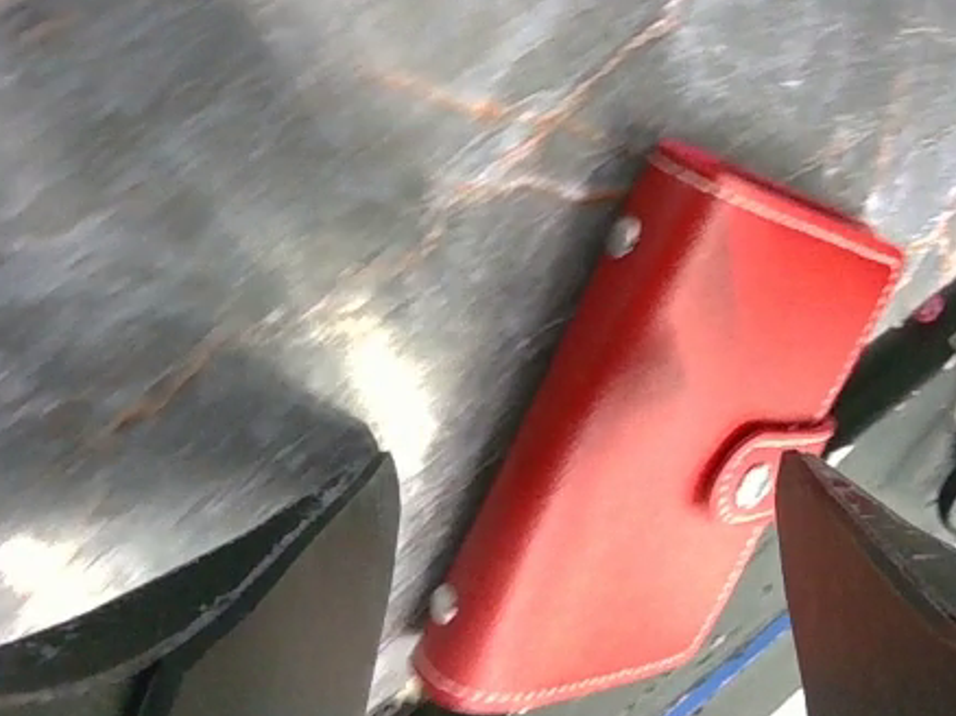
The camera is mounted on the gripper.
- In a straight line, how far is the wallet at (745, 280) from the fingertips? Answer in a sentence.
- The gap is 4.2 cm.
